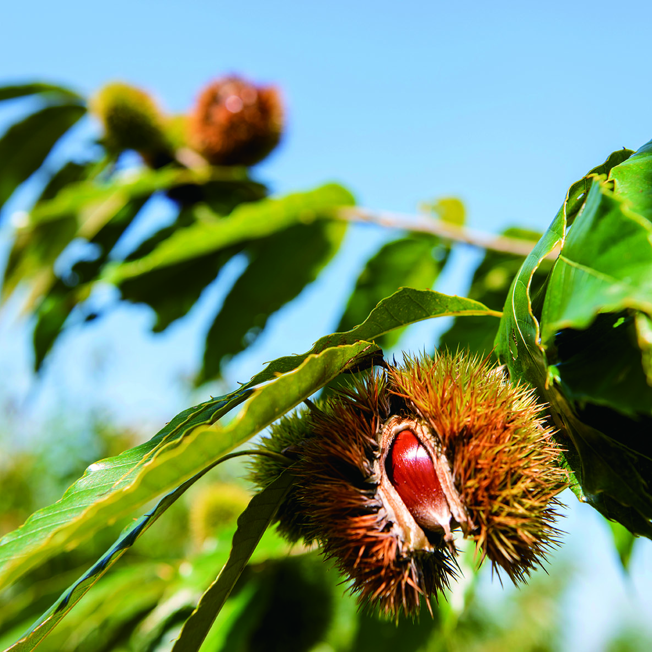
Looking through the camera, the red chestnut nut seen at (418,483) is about 169 mm away.
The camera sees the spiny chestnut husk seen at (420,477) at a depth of 169 mm.
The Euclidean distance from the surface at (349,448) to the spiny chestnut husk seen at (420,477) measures 19 mm.
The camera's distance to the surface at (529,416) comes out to 173 mm.
